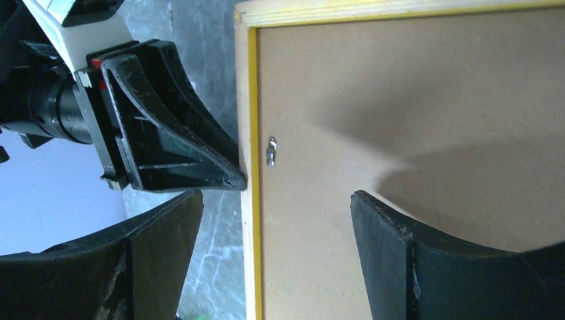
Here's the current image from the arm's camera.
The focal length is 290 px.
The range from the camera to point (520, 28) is ten centimetres.
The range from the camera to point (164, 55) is twenty-one centimetres.
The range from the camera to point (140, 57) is twenty centimetres.
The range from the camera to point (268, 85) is twenty centimetres.
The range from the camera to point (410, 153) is fourteen centimetres.
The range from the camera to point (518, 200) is twelve centimetres.
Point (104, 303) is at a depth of seven centimetres.
